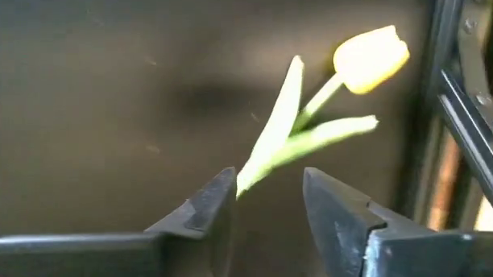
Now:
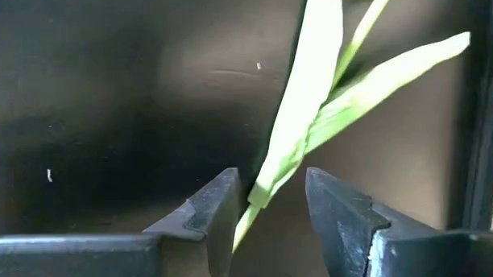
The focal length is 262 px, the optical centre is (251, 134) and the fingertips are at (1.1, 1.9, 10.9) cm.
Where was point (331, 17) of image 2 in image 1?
[294, 94]
